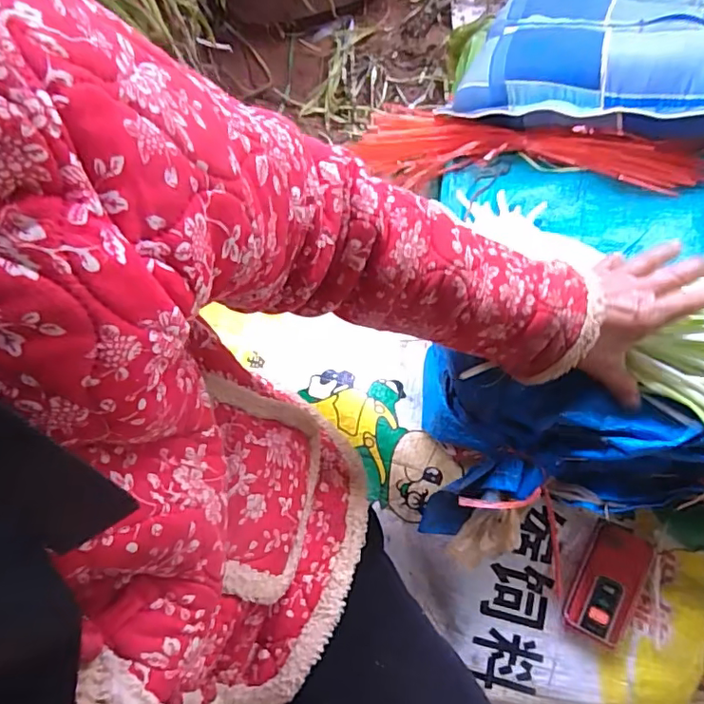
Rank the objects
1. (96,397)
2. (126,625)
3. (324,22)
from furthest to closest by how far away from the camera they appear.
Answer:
(324,22) > (126,625) > (96,397)

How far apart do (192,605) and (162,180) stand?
0.197 meters

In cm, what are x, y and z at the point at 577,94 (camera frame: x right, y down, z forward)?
(24.3, -27.6, 58.9)

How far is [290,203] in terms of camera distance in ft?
0.913

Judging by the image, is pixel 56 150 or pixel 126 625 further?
pixel 126 625

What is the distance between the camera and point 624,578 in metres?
0.501

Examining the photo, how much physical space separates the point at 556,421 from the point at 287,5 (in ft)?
2.961

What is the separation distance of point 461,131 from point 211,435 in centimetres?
49.3

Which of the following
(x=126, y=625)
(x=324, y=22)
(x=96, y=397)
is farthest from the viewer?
(x=324, y=22)

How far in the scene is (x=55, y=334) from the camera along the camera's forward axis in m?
0.170

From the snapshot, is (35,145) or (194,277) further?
(194,277)

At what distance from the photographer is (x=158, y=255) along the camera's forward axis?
0.633 ft

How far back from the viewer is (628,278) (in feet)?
1.407

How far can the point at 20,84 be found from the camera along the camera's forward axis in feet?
0.499

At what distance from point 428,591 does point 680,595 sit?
0.244 metres

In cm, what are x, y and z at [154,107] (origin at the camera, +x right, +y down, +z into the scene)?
(-6.8, -8.3, 19.1)

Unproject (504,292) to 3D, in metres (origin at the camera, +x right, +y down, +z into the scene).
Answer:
(0.109, -0.042, 0.382)

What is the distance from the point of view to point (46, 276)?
16.4 centimetres

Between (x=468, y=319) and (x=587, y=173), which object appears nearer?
(x=468, y=319)

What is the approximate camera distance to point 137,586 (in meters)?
0.252

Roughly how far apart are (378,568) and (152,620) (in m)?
0.246

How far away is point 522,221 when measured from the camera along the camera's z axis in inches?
20.97

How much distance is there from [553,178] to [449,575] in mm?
448
